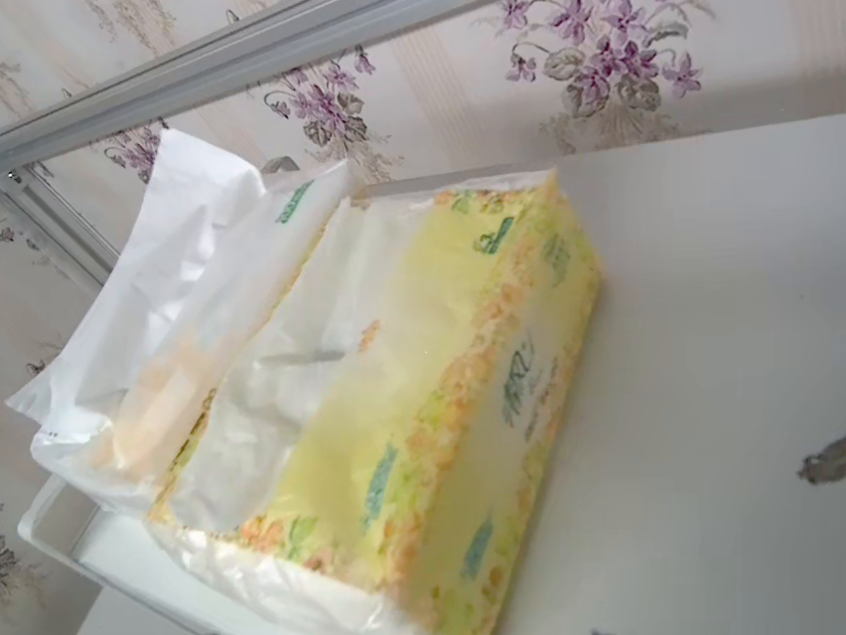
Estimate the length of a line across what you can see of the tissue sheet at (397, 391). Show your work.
Actual size ≈ 9.2 cm
Opposite edges: (247, 345), (553, 440)
Apparent size = √((553 − 247)² + (440 − 345)²) = 320 px
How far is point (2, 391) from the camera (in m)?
0.753
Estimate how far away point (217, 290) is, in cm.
24.4
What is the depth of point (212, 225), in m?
0.280
